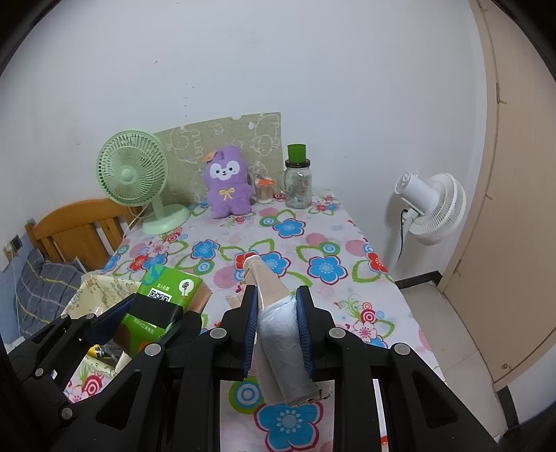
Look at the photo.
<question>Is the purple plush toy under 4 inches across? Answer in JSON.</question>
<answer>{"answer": false}</answer>
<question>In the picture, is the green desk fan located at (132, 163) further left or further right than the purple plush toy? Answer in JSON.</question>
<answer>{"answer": "left"}</answer>
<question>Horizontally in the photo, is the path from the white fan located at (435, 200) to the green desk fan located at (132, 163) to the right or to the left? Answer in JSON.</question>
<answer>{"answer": "left"}</answer>
